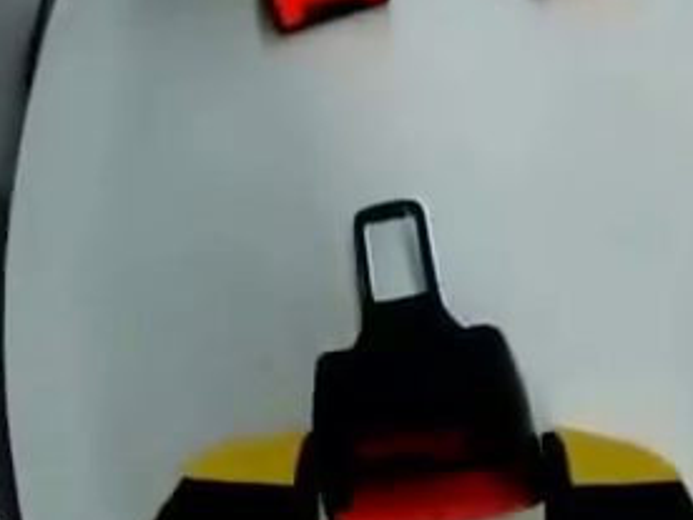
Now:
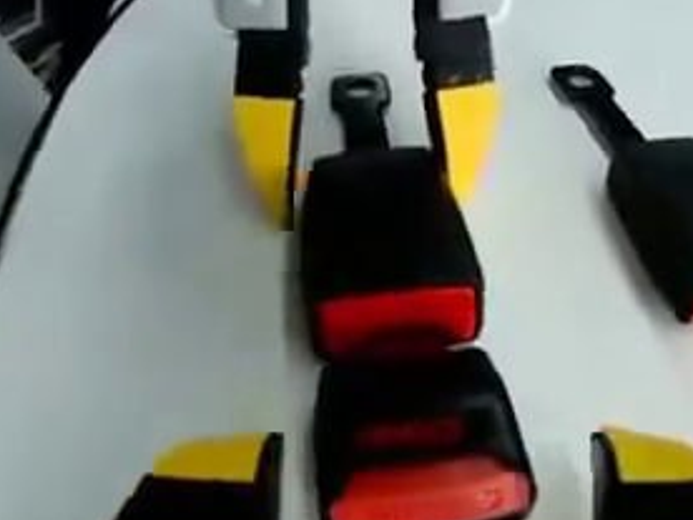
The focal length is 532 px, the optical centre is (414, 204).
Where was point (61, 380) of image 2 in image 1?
[92, 125]
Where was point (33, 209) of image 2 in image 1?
[60, 39]
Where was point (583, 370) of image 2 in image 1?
[465, 21]
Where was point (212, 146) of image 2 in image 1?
out of view
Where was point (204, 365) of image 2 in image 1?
[192, 76]
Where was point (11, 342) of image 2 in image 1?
[53, 121]
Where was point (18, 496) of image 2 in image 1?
[62, 212]
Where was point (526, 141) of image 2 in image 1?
out of view
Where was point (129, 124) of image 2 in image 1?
out of view
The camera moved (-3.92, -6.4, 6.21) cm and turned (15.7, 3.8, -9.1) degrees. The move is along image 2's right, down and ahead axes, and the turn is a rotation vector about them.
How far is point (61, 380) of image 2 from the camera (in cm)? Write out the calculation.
Match in image 1: (92, 125)
Lens distortion: too large to triangulate
Depth: about 14.6 cm
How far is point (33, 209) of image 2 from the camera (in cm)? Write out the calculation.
Match in image 1: (60, 39)
Lens distortion: too large to triangulate
Depth: about 20.2 cm
